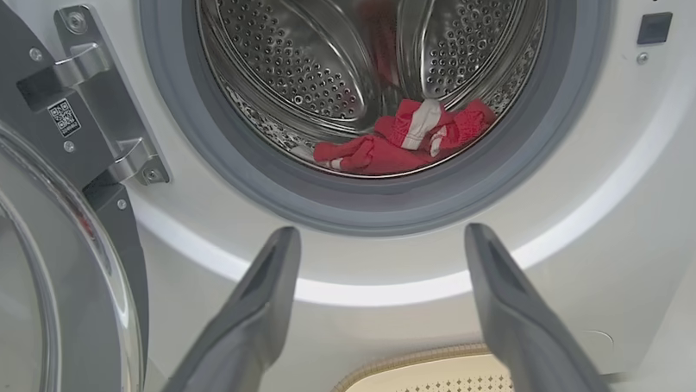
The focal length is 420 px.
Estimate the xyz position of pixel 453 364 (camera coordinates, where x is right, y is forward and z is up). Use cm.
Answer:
(10.8, 44.5, -17.3)

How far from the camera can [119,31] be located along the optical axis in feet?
0.89

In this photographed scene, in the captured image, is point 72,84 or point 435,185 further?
point 435,185

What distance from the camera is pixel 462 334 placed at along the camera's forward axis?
0.43m

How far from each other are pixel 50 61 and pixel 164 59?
6.3cm

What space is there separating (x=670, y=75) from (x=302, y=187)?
0.957 feet

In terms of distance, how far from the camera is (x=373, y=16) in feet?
1.86

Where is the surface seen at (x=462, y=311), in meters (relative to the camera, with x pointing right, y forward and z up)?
(0.110, 0.412, -0.110)

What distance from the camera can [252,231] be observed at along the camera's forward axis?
380mm

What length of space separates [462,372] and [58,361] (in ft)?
1.17

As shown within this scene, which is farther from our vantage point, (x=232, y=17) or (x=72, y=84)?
(x=232, y=17)

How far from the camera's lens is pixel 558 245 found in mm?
363

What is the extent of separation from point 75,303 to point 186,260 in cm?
13.0

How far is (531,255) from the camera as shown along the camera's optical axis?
1.233 ft

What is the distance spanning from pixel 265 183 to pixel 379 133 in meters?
0.14

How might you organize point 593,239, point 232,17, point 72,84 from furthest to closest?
point 232,17 → point 593,239 → point 72,84

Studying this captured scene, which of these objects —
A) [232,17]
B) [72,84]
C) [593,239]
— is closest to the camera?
[72,84]

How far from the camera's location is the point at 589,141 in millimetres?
318

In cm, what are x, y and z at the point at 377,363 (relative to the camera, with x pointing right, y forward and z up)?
(3.0, 44.4, -16.9)

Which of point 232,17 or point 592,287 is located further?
point 232,17

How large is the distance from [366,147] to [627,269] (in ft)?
0.87

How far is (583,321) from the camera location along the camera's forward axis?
42.7cm

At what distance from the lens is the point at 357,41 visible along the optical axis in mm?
591
